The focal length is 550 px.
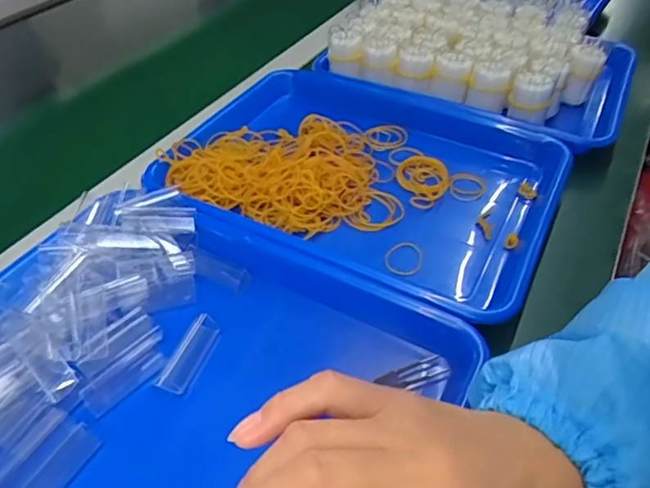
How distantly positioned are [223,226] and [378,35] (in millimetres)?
302

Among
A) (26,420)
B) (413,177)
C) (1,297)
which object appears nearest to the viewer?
(26,420)

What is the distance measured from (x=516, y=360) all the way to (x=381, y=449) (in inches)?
3.95

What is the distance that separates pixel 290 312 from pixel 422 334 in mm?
95

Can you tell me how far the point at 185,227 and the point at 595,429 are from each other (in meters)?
0.310

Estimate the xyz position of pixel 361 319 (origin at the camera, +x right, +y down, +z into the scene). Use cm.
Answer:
(2.6, 5.4, 39.1)

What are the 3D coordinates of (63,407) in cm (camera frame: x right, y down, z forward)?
(-15.9, 9.9, 33.3)

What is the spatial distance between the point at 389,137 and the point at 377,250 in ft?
0.537

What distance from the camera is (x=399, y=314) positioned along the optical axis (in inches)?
14.97

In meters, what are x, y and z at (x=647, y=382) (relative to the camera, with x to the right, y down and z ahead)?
(0.140, 0.060, 0.238)

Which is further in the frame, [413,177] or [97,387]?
[413,177]

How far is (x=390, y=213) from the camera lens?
0.472m

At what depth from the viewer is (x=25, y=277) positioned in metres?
0.382

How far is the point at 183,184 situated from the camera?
18.45 inches

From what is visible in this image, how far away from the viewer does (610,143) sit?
1.735ft

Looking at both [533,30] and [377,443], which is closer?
[377,443]

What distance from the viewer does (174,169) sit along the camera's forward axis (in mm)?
486

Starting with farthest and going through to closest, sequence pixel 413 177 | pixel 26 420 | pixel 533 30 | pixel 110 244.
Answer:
1. pixel 533 30
2. pixel 413 177
3. pixel 110 244
4. pixel 26 420

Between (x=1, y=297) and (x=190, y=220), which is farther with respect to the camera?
(x=190, y=220)

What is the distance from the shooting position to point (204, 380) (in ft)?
1.186

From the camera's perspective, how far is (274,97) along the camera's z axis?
2.010 feet

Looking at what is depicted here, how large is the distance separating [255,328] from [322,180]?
6.02 inches

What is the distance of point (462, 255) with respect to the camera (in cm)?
44.4
